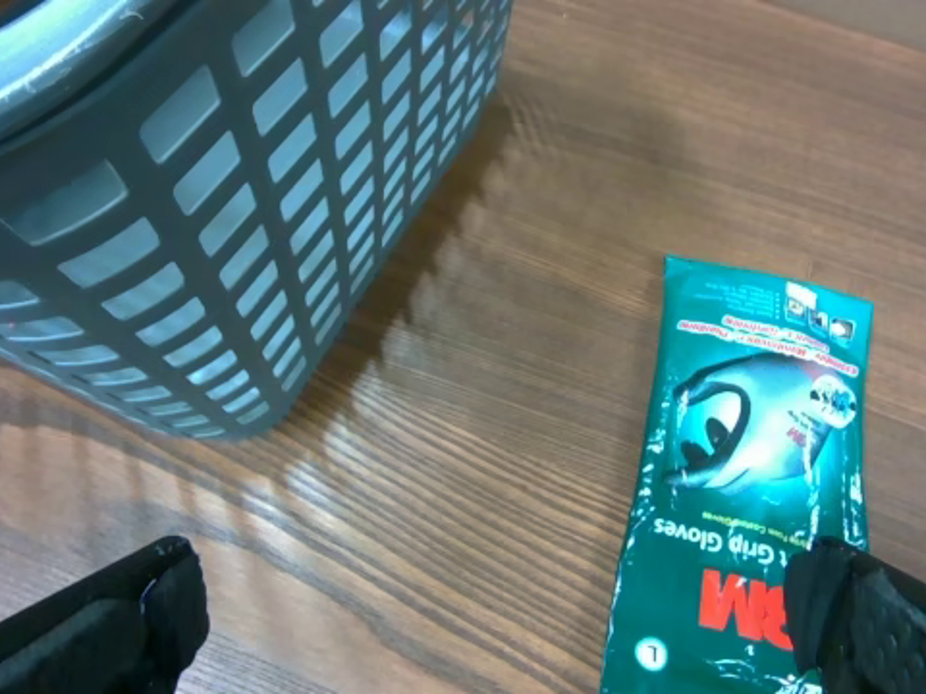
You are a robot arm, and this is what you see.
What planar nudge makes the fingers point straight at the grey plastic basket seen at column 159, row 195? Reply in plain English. In the wrist camera view, aligning the jaws with the grey plastic basket takes a move of 92 millimetres to the left and 36 millimetres up.
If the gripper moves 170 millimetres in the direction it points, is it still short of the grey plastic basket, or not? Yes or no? no
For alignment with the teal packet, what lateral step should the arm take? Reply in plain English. The side offset from the fingertips to the teal packet works out to 139 millimetres to the right.
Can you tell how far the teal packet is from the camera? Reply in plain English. The distance from the camera to the teal packet comes out to 354 millimetres.
